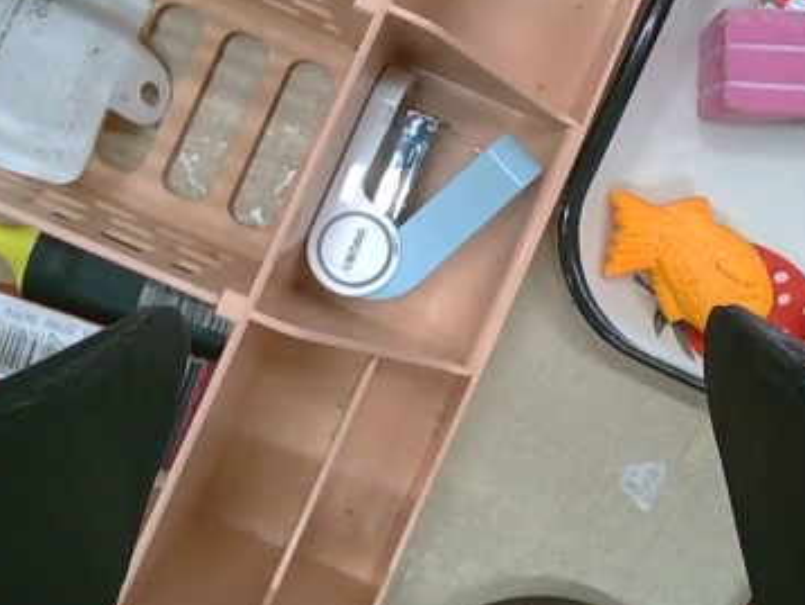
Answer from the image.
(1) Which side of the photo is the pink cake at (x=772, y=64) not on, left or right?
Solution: left
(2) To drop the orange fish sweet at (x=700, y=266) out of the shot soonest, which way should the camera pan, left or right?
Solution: left
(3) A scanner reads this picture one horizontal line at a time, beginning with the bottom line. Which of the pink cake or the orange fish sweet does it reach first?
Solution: the orange fish sweet
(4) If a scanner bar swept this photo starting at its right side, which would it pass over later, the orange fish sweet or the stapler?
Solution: the stapler
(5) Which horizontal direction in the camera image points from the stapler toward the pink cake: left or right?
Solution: right
